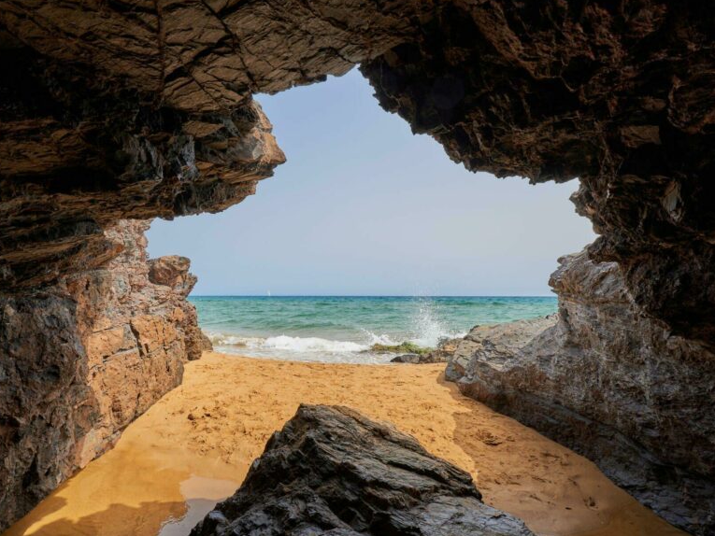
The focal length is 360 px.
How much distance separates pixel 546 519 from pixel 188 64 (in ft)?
23.2

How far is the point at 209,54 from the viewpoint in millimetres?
2822

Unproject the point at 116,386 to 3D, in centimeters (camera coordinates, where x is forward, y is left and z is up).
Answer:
(689, 499, -244)

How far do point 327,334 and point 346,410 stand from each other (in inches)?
786

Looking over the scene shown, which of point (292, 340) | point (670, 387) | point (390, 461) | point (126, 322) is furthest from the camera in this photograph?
point (292, 340)

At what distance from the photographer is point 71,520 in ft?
15.6

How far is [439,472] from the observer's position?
4200mm

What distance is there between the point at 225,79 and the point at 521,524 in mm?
5008

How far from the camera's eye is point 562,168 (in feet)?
15.4

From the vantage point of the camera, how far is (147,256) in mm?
10923

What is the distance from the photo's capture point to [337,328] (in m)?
27.7

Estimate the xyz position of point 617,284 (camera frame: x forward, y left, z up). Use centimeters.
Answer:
(680, -460, -31)

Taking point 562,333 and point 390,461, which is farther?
point 562,333

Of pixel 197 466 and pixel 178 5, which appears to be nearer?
pixel 178 5

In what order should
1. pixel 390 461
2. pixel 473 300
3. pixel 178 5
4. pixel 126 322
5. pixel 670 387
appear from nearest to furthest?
pixel 178 5
pixel 390 461
pixel 670 387
pixel 126 322
pixel 473 300

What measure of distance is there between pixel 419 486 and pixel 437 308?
43.3 meters

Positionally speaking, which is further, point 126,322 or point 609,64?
point 126,322

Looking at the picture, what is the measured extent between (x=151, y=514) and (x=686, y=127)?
8002 mm

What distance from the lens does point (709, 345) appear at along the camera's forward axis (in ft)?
15.7

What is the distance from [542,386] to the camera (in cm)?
776

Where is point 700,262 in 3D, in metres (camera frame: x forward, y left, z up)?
(4.20, -3.68, 0.04)

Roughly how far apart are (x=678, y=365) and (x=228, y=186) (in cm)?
725

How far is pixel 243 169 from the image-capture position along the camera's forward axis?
16.7 feet
